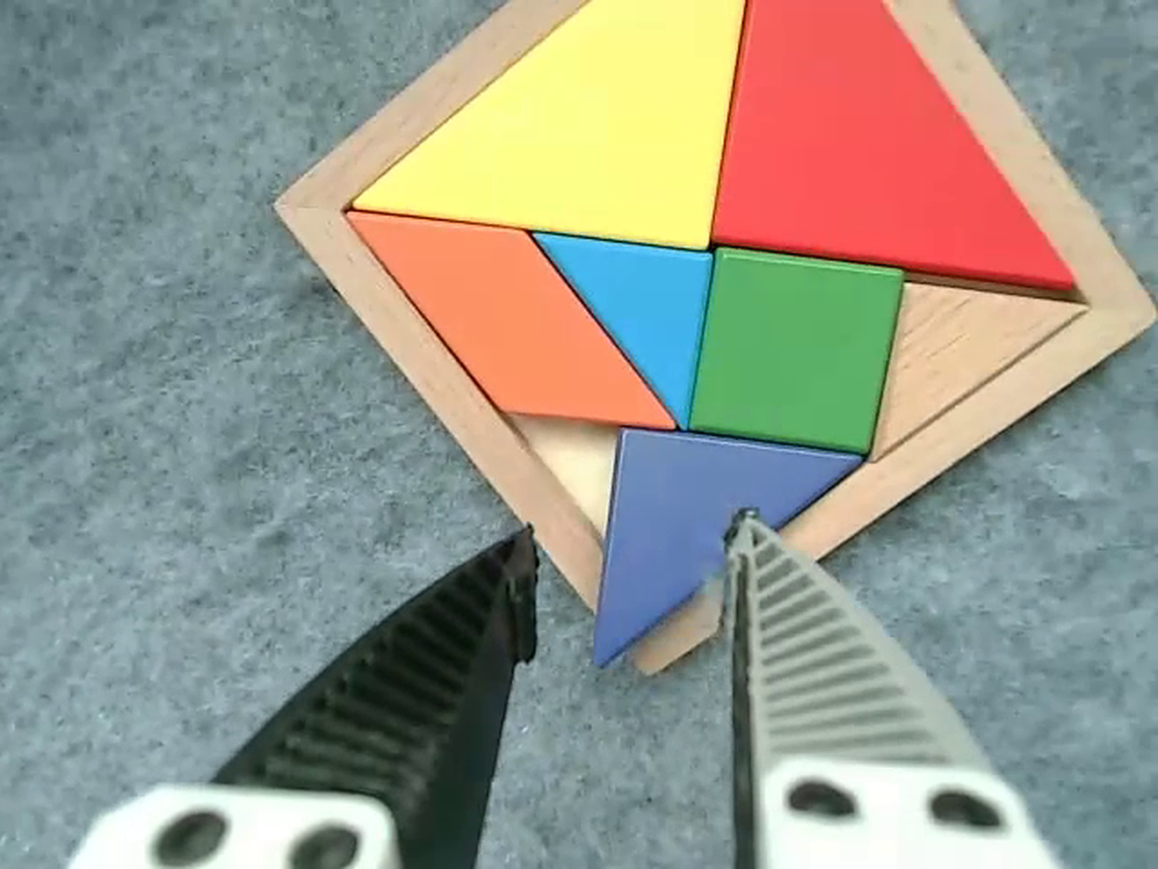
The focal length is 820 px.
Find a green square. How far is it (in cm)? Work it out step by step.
Position in the image: (798, 330)
Edge pixels: (704, 336), (887, 363)
Size in the image = √((887 − 704)² + (363 − 336)²) = 185 px
Actual size ≈ 3.4 cm
Distance from the camera = focal length × actual size / size in the image = 820 × 3.4 / 185 = 15.1 cm
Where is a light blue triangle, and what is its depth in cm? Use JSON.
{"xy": [645, 294], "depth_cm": 15.4}
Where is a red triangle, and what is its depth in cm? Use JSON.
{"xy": [854, 162], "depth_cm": 14.9}
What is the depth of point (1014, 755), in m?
0.174
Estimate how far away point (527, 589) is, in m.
0.121
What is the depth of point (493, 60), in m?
0.151
